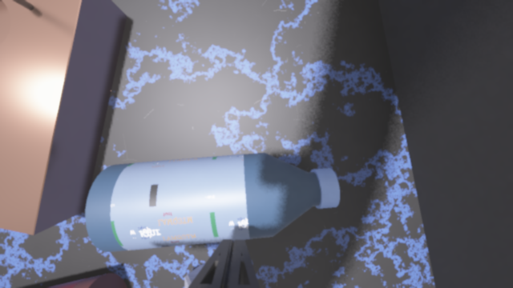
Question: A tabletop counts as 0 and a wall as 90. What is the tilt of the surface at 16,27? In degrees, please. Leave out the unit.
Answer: 0

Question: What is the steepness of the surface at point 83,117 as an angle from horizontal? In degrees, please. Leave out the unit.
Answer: 90

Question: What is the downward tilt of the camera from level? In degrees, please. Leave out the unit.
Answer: 87

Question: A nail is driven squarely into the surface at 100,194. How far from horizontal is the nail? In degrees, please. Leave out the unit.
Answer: 59

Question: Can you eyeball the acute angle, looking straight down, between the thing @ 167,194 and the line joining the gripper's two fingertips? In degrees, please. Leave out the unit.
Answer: 6

